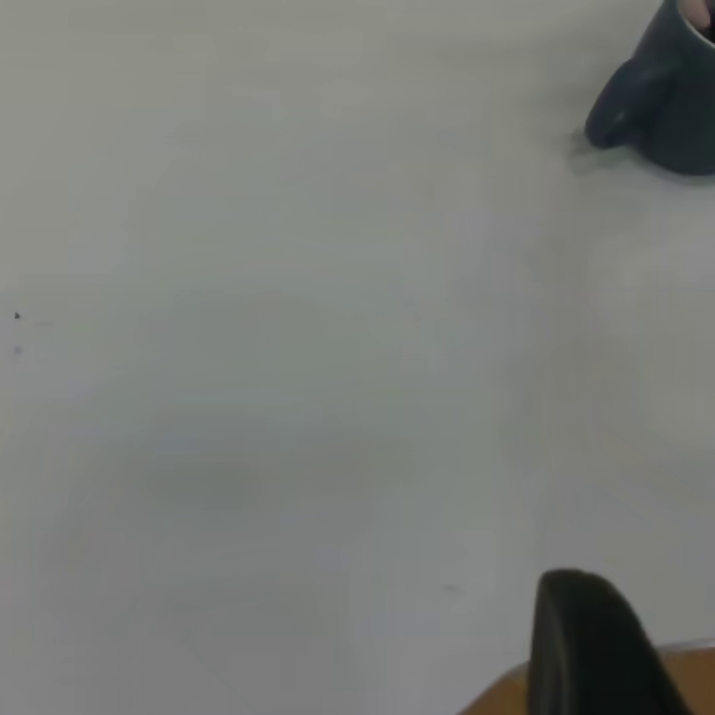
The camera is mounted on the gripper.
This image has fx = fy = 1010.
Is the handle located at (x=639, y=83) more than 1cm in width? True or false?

True.

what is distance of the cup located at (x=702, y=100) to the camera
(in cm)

52.6

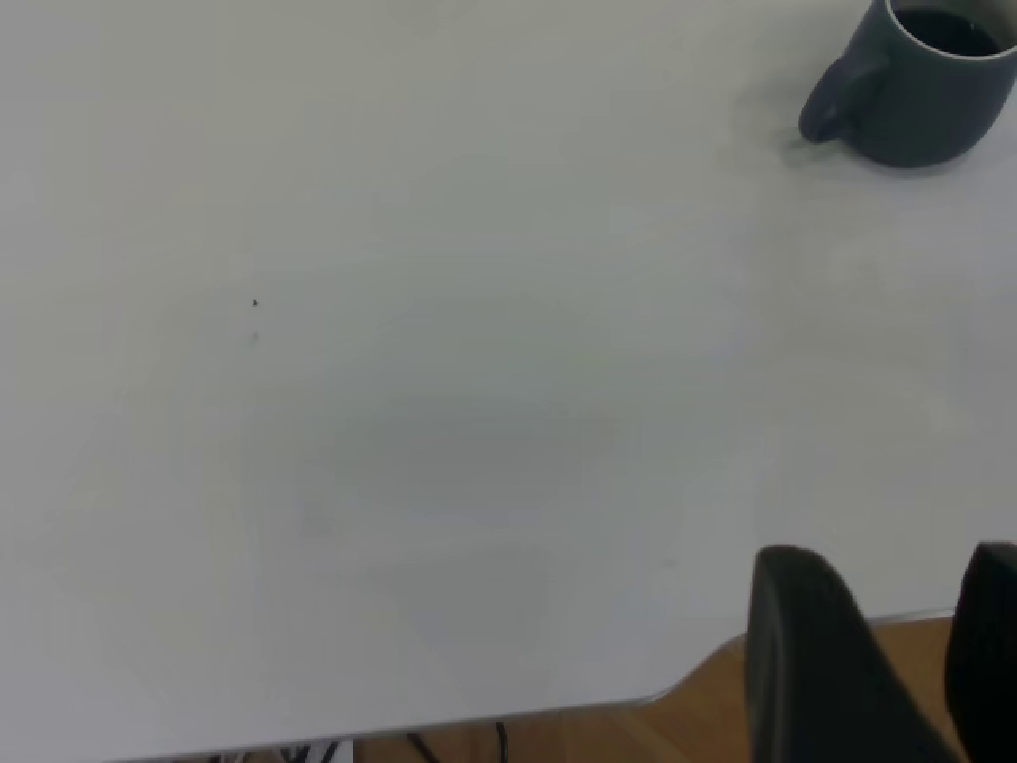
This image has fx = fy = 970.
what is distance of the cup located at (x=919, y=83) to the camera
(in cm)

51.8

